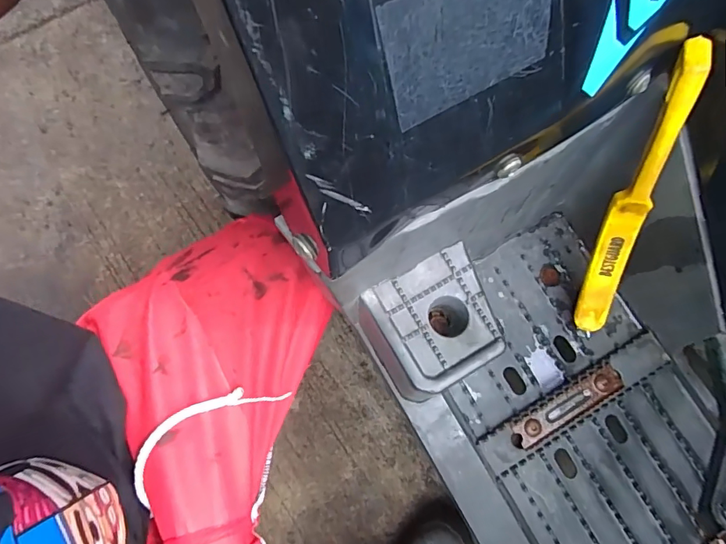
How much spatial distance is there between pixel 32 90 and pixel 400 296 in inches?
31.56

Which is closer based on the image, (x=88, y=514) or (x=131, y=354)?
(x=88, y=514)

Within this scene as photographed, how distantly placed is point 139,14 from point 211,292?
220mm

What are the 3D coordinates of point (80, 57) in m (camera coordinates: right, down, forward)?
(-0.491, -0.372, 0.807)

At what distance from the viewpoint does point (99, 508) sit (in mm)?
276

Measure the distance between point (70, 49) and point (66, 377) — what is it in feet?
2.405

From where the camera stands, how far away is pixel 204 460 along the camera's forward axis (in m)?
0.364

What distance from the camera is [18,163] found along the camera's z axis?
76.3 centimetres

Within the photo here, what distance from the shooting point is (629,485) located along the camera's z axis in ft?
1.428

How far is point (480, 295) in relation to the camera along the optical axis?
0.378 meters

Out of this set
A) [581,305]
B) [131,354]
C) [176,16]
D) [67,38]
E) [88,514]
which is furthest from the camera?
[67,38]

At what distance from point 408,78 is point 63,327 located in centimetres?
28.0

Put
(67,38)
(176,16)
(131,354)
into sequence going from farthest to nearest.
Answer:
(67,38), (131,354), (176,16)

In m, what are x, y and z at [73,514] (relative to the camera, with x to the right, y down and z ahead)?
(-0.147, 0.123, 0.235)

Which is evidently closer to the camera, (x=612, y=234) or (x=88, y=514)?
(x=88, y=514)

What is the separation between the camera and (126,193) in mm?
777

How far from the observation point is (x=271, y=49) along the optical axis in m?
0.159

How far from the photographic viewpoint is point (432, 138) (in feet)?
0.726

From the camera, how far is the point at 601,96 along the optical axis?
0.999ft

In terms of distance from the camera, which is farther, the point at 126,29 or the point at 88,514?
the point at 126,29

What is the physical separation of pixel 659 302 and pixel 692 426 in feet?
0.415

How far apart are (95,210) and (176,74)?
503mm

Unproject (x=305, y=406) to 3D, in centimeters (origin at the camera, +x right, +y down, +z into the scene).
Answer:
(-8.9, 20.9, 71.7)
